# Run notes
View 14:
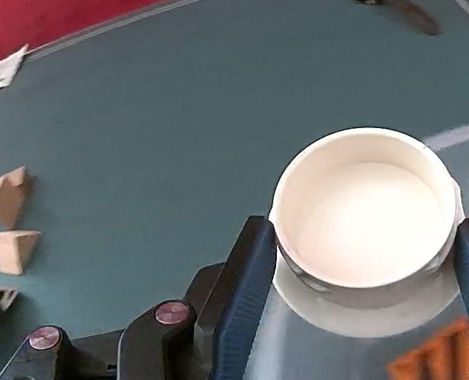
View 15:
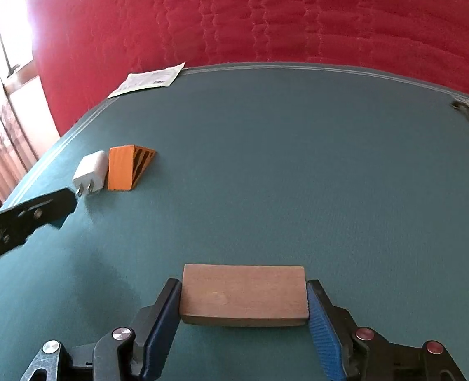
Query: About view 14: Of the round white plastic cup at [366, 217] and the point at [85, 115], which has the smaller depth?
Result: round white plastic cup at [366, 217]
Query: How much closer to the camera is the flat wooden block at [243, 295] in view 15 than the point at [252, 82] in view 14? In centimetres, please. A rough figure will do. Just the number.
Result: 25
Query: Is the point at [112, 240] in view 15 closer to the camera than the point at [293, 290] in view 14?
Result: Nope.
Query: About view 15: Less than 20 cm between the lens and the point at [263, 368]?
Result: Yep.
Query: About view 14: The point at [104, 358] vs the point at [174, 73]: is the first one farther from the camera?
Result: Nope.
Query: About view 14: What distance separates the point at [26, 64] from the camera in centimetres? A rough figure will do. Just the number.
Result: 62
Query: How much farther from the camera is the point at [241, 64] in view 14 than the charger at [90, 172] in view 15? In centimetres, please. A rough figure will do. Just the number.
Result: 18
